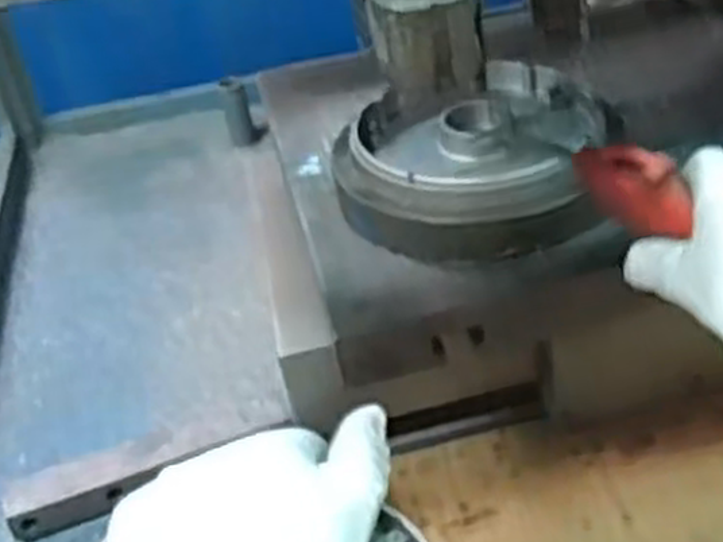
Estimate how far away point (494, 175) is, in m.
0.574
